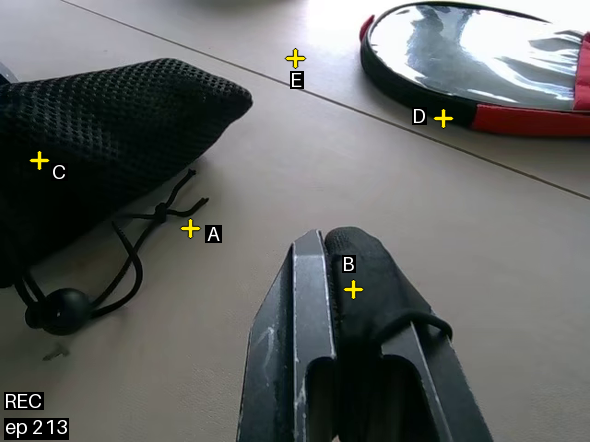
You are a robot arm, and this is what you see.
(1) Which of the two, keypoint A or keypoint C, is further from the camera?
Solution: Keypoint A is further away.
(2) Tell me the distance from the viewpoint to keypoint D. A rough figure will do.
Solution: Keypoint D sits about 222 mm away.
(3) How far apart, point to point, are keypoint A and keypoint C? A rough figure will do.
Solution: Somewhere around 63 mm.
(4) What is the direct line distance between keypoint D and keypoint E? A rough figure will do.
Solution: The distance is about 124 mm.
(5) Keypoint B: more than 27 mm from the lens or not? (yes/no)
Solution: yes
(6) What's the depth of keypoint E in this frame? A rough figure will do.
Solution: Looks like 282 mm.
